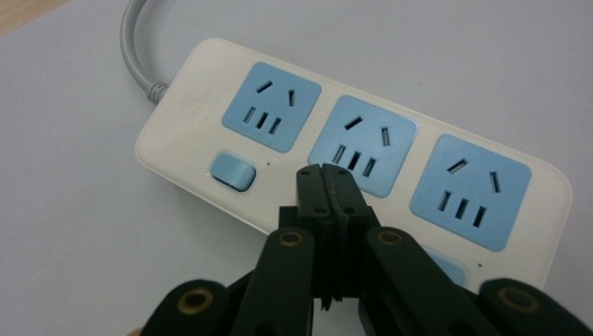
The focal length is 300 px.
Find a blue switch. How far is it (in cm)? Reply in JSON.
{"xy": [231, 171], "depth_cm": 12.3}
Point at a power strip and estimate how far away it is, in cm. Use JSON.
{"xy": [253, 119], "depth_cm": 12.9}
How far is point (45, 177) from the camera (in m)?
0.170
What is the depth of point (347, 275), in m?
0.077
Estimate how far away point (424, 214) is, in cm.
10.9
